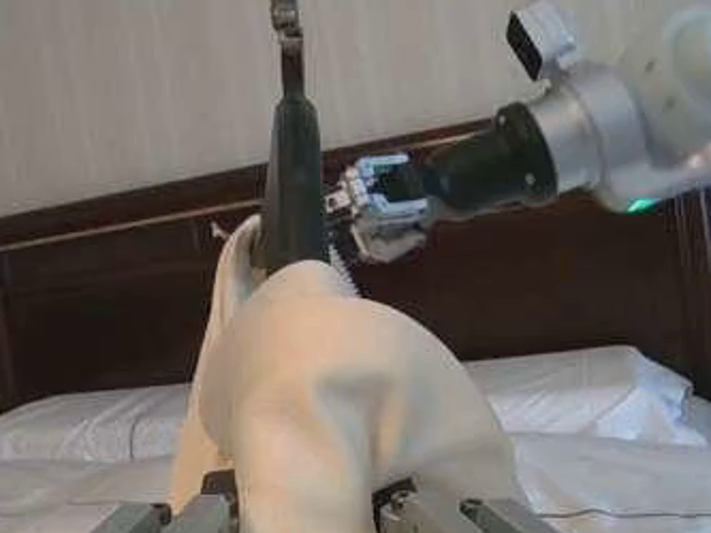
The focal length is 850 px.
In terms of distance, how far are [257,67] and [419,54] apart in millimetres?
401

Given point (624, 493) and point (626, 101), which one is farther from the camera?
point (624, 493)

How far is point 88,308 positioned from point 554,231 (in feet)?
3.982

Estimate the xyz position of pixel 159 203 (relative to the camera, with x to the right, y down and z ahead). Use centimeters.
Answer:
(-50.5, -16.1, 212.6)

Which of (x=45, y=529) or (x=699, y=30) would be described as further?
(x=45, y=529)

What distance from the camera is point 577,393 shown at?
150.1 cm

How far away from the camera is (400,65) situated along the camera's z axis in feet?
6.509

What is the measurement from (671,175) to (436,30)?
4.892 feet

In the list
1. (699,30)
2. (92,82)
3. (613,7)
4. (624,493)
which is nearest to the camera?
(699,30)

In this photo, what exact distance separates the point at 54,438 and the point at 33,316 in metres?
0.549

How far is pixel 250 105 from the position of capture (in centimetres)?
209.2

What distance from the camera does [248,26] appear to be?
2077 millimetres

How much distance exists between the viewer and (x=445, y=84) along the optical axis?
6.431 ft

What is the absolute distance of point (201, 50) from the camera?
2117mm

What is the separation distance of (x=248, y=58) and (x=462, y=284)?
762mm

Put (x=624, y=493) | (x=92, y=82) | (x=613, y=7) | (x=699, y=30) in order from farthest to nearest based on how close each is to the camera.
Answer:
1. (x=92, y=82)
2. (x=613, y=7)
3. (x=624, y=493)
4. (x=699, y=30)

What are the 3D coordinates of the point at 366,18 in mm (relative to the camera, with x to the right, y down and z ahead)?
(20, -578, 1996)

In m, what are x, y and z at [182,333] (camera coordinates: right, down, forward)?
(-0.452, 0.176, 2.156)

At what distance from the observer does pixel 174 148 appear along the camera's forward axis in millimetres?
2162

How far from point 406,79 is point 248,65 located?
0.399 meters

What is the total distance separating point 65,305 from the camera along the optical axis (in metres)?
2.250

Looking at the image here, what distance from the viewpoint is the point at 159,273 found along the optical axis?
2.155 meters

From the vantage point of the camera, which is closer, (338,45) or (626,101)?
(626,101)
